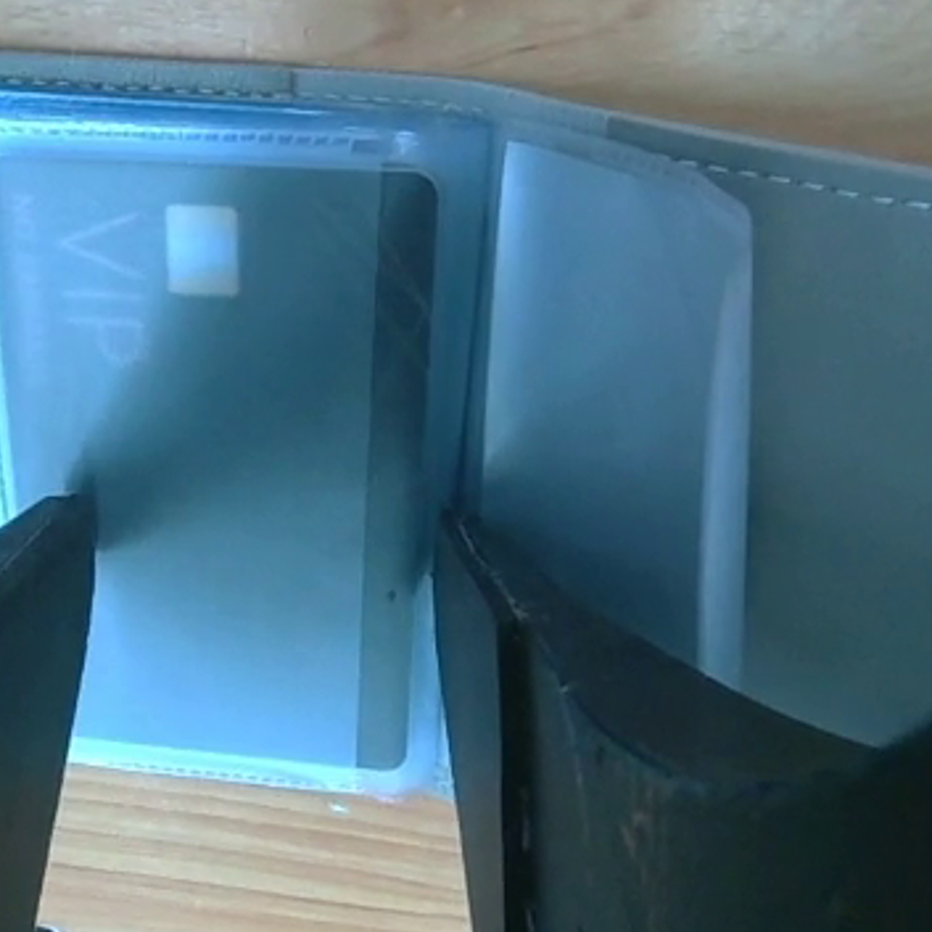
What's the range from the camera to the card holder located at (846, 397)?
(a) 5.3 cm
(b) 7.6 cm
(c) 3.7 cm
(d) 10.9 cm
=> d
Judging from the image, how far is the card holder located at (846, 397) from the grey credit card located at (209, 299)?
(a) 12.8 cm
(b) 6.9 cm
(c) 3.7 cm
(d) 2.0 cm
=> b
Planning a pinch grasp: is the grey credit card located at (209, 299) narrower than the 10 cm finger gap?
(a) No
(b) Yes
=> b
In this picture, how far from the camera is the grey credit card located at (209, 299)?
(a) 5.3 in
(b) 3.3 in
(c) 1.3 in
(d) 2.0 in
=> a
